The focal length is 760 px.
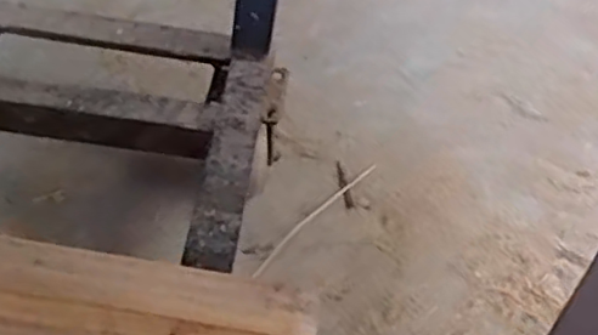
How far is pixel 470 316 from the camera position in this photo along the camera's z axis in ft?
3.095

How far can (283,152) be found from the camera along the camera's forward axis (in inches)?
42.84

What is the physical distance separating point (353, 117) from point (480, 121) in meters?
0.199

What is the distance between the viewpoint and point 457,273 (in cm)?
99.4

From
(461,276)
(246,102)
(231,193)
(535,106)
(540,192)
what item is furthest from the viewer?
(535,106)

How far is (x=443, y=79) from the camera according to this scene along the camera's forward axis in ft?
4.216

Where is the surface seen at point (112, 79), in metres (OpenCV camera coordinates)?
(-0.290, -0.137, 1.162)

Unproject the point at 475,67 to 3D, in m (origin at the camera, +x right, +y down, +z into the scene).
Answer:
(0.292, -0.167, 1.315)

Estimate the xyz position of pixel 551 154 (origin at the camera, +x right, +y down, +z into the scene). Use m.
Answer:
(0.365, -0.018, 1.159)

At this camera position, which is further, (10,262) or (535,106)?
(535,106)

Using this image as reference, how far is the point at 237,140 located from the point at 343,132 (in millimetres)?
345

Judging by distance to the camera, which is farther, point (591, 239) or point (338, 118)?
point (338, 118)

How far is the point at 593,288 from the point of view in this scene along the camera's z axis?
547 mm

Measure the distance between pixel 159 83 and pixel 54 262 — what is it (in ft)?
1.804

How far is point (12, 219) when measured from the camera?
0.945 m

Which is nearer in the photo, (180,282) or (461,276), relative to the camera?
(180,282)

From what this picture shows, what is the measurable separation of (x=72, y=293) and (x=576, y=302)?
0.391 m

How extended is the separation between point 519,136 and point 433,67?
0.195 metres

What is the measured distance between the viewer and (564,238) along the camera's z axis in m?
1.045

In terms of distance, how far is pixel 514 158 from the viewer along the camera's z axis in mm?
1160

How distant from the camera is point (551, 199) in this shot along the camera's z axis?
1.098 meters

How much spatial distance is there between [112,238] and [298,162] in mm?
286

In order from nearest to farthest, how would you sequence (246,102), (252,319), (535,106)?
(252,319)
(246,102)
(535,106)
